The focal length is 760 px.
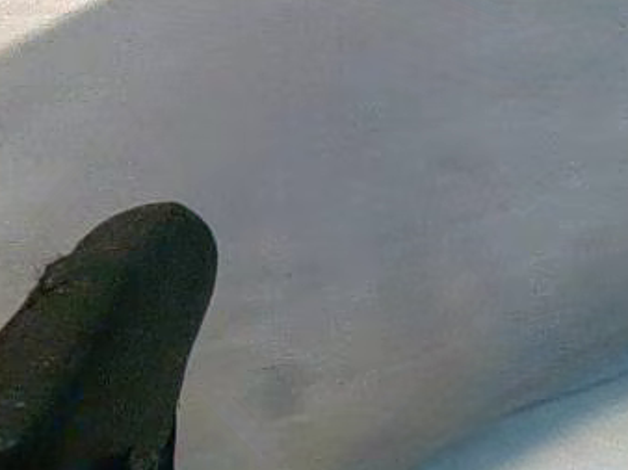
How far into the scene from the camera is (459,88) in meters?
0.22

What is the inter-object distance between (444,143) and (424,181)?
0.044 ft

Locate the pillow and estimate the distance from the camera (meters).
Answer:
(400, 117), 0.220 meters

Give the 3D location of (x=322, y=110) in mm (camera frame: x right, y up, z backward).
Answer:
(3, 37, -223)

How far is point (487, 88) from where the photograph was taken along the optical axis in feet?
0.73

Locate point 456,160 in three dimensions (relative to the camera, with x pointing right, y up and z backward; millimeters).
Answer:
(41, 21, -214)

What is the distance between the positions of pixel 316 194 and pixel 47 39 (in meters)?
0.14

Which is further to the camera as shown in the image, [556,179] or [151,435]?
[556,179]

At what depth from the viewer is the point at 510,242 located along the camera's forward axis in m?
0.21

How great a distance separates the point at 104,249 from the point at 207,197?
0.429 feet

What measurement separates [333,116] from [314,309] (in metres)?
0.06

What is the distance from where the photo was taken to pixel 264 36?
23.9cm

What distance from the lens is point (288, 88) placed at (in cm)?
22.7

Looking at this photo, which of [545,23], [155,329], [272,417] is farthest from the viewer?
[545,23]

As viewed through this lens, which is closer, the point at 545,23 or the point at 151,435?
the point at 151,435

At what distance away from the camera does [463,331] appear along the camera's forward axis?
0.21 metres

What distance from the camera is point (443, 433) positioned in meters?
0.22

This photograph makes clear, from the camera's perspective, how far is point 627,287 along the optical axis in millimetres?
216
